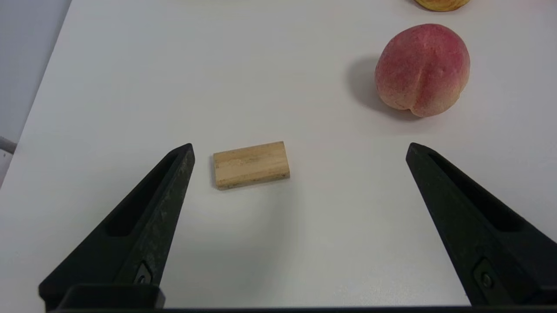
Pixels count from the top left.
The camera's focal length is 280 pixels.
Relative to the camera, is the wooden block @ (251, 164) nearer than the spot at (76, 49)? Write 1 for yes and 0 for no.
1
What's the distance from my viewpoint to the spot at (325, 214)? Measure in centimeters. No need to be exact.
I'd estimate 23 cm.
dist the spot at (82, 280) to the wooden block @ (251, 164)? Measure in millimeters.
About 175 mm apart.
